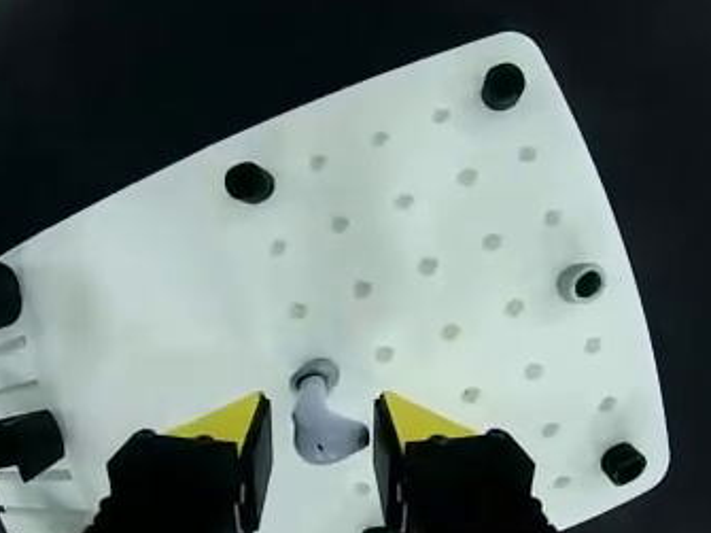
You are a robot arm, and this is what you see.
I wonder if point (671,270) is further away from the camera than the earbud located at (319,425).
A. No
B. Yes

B. Yes

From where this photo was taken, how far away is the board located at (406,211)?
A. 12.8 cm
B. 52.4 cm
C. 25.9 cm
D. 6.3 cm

A. 12.8 cm

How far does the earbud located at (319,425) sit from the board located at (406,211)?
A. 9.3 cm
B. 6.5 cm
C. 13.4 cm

B. 6.5 cm

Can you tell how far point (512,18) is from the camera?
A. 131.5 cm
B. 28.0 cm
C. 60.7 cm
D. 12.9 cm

D. 12.9 cm

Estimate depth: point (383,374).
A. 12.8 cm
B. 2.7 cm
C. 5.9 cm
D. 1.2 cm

A. 12.8 cm

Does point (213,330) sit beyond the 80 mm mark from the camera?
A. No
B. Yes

B. Yes

